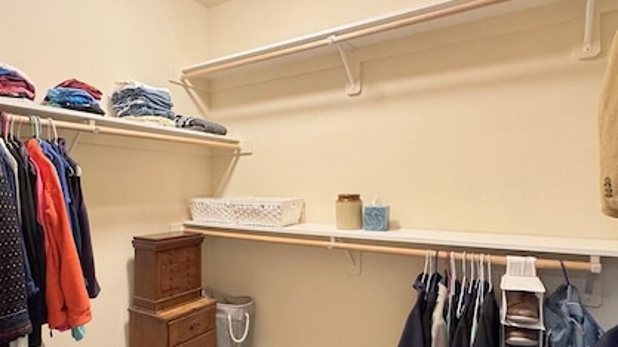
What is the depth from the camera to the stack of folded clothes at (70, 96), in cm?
168.4
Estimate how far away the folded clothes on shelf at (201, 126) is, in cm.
220.3
